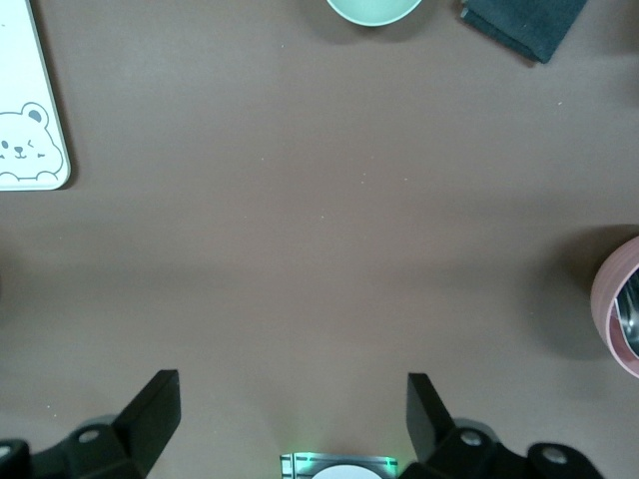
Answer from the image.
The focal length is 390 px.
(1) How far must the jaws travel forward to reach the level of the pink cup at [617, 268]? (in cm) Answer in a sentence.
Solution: In the pointing direction, the distance still to close between the jaws and the pink cup at [617, 268] is 27.1 cm.
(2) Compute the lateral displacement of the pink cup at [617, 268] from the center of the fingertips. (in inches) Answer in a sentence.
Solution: The lateral offset of the pink cup at [617, 268] from the gripper fingertips is 13.8 in to the right.
